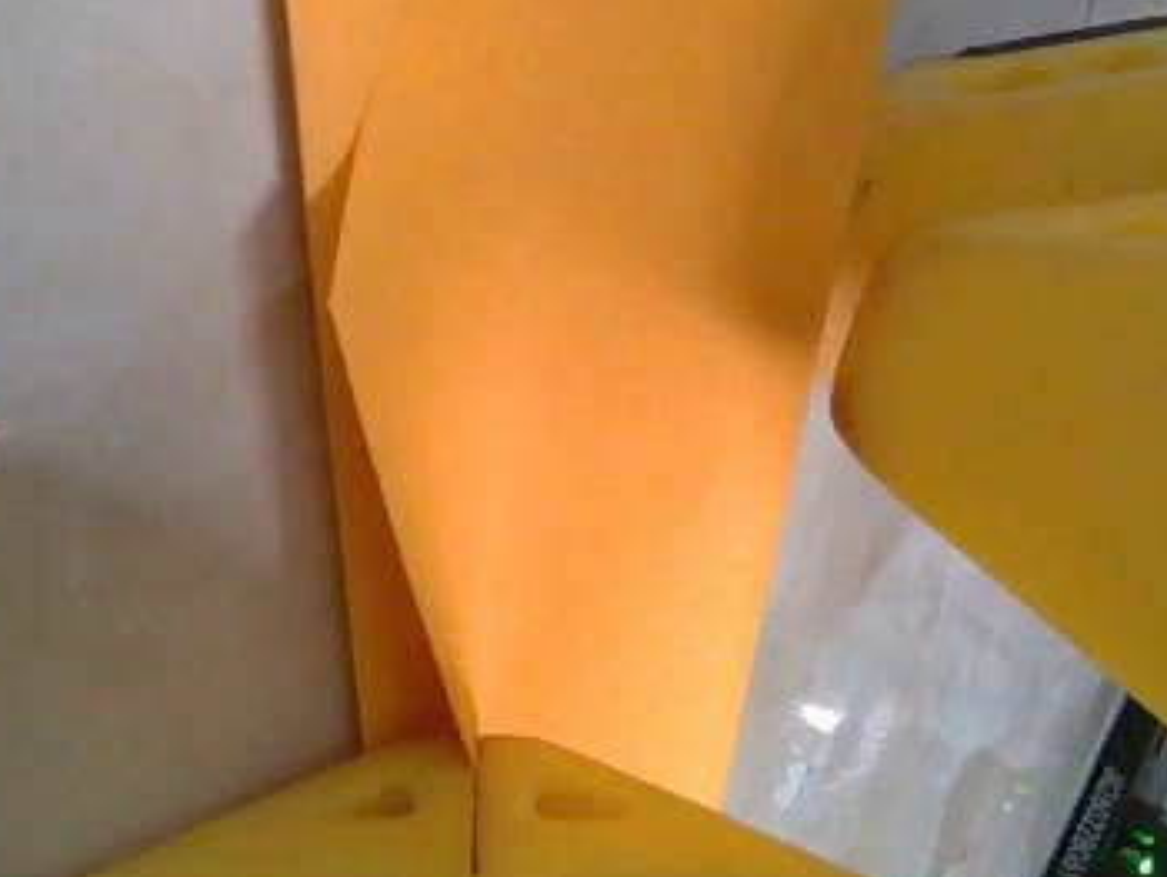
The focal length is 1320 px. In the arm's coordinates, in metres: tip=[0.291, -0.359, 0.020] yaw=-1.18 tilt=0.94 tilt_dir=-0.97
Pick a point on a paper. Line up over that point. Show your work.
Paper: at (588, 181)
Going straight down, the gripper lands at: (418, 776)
Gap right in the picture ≈ 0.009 m
Gap up in the picture ≈ 0.044 m
Picture right, in the arm's axes = (cos(yaw), sin(yaw)) = (cos(-1.18), sin(-1.18)) = (0.381, -0.925)
Picture up, in the arm's axes = (-sin(yaw), cos(yaw)) = (0.925, 0.381)
Move = gap right * picture right + gap up * picture up = 0.009 * (0.381, -0.925) + 0.044 * (0.925, 0.381) = (0.044, 0.008) m
Target = tip + move = (0.291, -0.359) + (0.044, 0.008) = (0.335, -0.351) m
Length of the move = sqrt(0.044^2 + 0.008^2) = 0.045 m
Already lined up (within 0.02 m)? 0.045 >= 0.02, so no
